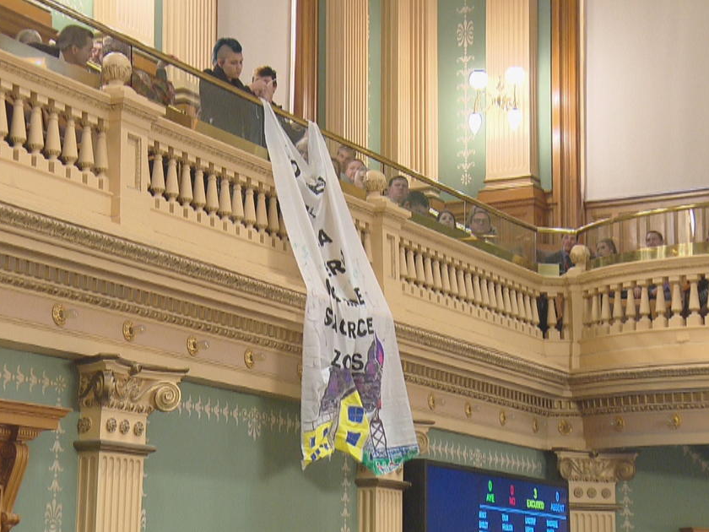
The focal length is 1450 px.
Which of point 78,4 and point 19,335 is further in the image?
point 78,4

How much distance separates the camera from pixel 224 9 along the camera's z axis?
1543 cm

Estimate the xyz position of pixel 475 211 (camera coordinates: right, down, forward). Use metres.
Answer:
(0.87, -0.39, 10.43)

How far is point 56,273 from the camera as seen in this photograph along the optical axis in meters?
6.53

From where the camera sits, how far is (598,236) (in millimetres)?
11172

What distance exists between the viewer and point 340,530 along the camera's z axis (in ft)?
28.2

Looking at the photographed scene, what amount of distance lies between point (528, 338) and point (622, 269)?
866mm

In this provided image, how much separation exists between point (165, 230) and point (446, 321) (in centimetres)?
292

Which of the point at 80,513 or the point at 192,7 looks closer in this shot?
the point at 80,513

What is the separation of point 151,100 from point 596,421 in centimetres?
499

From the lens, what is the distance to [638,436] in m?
10.7

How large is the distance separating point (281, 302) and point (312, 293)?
0.19m

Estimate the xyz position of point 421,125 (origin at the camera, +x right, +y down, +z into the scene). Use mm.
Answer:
(699, -1464, 15070)

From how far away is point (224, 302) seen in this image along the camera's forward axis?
7455 mm

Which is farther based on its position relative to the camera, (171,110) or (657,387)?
(657,387)

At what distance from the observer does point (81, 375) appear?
22.5 ft

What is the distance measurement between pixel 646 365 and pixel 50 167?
5.27m

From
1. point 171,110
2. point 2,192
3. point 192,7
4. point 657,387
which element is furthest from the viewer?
point 192,7

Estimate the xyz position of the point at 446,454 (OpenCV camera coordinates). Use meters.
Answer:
(0.62, 1.27, 9.77)

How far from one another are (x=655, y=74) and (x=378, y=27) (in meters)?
2.94

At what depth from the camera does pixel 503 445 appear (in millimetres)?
10526

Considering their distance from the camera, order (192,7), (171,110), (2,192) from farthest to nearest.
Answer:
(192,7), (171,110), (2,192)

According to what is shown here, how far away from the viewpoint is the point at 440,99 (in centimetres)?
1523
